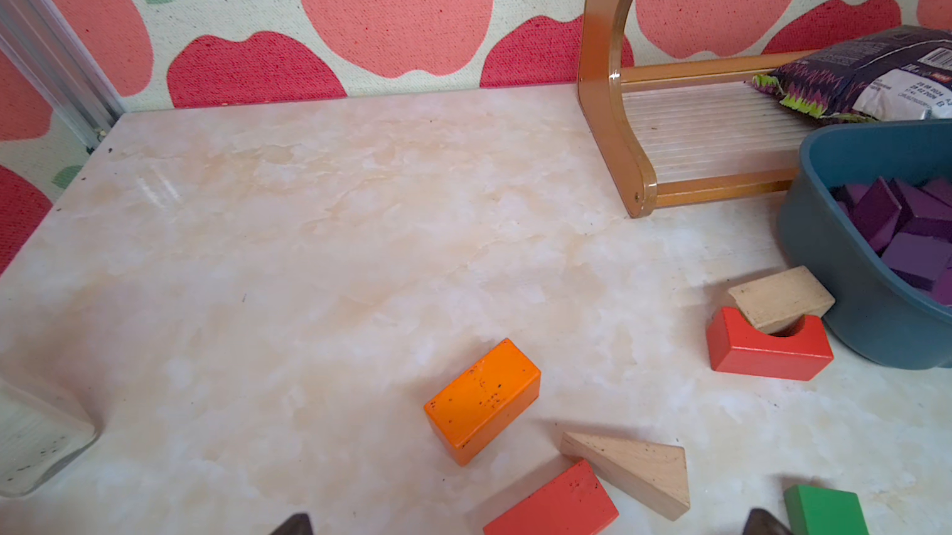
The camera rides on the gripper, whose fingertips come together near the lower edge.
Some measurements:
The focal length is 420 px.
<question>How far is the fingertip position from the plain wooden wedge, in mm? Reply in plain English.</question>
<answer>My estimate: 122 mm.</answer>
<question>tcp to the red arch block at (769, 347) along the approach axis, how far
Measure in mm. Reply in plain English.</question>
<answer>Around 138 mm to go.</answer>
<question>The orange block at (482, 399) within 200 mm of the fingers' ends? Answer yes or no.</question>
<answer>Yes</answer>
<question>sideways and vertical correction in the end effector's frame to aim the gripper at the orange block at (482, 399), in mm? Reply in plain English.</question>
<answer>The alignment correction needed for the orange block at (482, 399) in gripper coordinates is 21 mm left and 59 mm down.</answer>
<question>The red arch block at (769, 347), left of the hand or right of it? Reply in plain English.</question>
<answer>Going by the photo, right.</answer>
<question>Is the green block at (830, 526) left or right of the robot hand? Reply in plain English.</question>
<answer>Right, no doubt.</answer>
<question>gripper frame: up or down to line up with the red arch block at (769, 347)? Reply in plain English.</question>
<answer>In the gripper's own frame, pointing straight at the red arch block at (769, 347) requires the gripper to move down.</answer>
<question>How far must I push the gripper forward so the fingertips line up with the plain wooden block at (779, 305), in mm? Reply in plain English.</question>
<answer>162 mm from the fingertips.</answer>
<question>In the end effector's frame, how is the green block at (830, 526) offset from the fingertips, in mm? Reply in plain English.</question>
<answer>The TCP reaches the green block at (830, 526) after a tool-frame translation of 146 mm right, 95 mm down and 68 mm forward.</answer>
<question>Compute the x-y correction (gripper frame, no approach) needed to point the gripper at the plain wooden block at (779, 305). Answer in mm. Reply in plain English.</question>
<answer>Move the gripper 156 mm right and 35 mm down.</answer>
